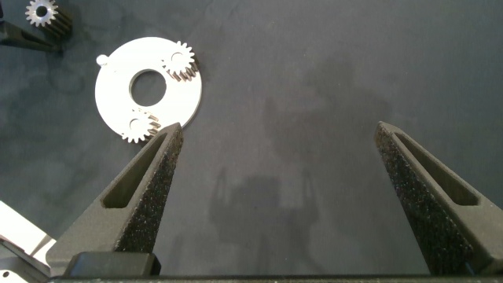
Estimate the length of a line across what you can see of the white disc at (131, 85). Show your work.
Physical size ≈ 13.8 cm
Endpoints: (95, 90), (199, 77)
Size in the image = √((199 - 95)² + (90 - 77)²) = 105 px
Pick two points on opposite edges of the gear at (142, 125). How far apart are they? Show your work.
Physical size ≈ 4.1 cm
Endpoints: (135, 142), (149, 112)
Size in the image = √((149 - 135)² + (142 - 112)²) = 33 px
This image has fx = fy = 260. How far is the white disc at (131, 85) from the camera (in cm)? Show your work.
Depth = focal length × physical size / size in the image = 260 × 13.8 / 105 = 34.2 cm
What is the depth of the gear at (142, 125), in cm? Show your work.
Depth = focal length × physical size / size in the image = 260 × 4.1 / 33 = 32.3 cm
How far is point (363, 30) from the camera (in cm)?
33.7
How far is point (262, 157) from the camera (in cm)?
32.2
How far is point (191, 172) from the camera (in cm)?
32.2
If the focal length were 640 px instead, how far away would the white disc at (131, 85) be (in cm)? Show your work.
Depth = focal length × physical size / size in the image = 640 × 13.8 / 105 = 84.1 cm
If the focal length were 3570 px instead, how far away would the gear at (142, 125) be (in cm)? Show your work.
Depth = focal length × physical size / size in the image = 3570 × 4.1 / 33 = 443.5 cm
